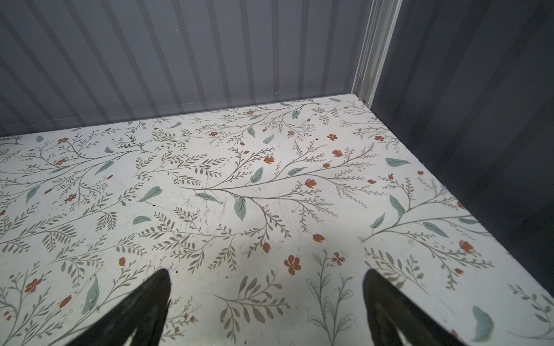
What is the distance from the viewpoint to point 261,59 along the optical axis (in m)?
0.41

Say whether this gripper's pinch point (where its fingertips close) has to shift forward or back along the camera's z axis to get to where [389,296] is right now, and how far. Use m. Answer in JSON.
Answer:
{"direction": "back", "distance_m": 0.018}

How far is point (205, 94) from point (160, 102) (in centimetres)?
10.3

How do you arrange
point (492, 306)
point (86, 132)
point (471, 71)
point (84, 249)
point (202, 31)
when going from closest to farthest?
point (492, 306), point (84, 249), point (471, 71), point (202, 31), point (86, 132)

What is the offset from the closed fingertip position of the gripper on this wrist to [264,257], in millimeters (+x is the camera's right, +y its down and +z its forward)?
(-2, 35, 107)

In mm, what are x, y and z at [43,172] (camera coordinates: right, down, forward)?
(-365, 4, 317)

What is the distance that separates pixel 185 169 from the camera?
30.1 cm

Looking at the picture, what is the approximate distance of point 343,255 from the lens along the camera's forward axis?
19.7 centimetres

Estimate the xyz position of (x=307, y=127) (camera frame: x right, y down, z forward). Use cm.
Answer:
(7.3, -7.2, 35.4)

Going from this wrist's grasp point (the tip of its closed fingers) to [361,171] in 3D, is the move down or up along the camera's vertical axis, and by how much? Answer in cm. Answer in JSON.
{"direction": "up", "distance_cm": 4.8}

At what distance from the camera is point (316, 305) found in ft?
0.56

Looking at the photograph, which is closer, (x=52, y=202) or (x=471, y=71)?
(x=471, y=71)

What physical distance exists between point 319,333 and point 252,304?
0.06 m

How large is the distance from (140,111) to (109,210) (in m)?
0.27

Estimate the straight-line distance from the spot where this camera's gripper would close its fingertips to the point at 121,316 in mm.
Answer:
56

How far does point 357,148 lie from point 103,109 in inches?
20.84

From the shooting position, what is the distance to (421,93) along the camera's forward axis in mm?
317

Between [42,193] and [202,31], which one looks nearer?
[42,193]

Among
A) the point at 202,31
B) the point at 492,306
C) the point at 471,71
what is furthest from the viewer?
the point at 202,31

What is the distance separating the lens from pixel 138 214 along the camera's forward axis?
24.9cm

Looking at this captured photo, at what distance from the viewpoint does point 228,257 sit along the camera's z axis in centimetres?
20.4

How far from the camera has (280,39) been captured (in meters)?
0.39

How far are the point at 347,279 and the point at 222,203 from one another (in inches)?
6.34

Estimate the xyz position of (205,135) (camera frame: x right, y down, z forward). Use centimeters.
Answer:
(-11.3, -5.8, 35.8)

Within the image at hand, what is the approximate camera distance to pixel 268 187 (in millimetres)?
266

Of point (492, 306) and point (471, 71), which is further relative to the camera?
point (471, 71)

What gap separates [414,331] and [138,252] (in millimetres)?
245
